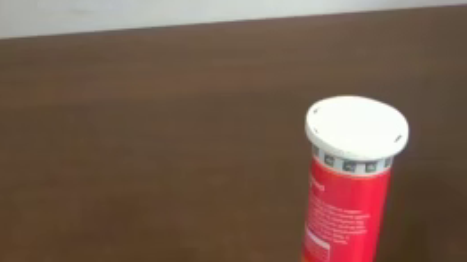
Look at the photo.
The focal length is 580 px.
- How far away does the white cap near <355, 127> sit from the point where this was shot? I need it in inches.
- 7.9 in
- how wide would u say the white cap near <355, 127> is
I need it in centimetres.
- 3.4 cm
